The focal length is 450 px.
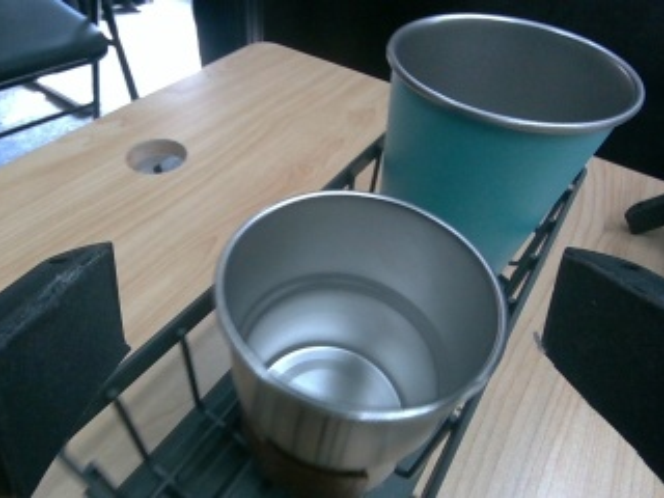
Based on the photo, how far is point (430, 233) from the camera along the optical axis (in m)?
0.150

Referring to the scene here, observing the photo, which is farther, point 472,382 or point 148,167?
point 148,167

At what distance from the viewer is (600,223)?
0.365m

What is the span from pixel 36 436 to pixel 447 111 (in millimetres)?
133

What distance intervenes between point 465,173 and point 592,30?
114.6cm

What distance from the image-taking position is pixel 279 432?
11.8 cm

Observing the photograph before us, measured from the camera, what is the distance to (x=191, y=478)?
16.3cm

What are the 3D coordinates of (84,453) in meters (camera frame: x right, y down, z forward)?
(-0.117, 0.097, 0.202)

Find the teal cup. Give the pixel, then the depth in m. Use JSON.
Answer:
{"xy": [505, 133], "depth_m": 0.140}

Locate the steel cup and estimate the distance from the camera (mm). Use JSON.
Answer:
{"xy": [360, 333], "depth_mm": 191}

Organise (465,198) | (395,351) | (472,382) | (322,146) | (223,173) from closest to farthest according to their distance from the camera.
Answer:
(472,382), (465,198), (395,351), (223,173), (322,146)

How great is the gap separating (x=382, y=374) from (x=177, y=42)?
196.5cm

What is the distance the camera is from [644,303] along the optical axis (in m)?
0.076

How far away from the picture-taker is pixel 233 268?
131mm

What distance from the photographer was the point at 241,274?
141 millimetres

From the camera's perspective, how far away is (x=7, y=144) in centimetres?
125.7

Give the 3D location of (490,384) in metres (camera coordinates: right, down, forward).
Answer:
(0.086, 0.074, 0.255)

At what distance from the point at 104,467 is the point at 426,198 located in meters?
0.187

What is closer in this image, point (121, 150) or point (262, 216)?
point (262, 216)
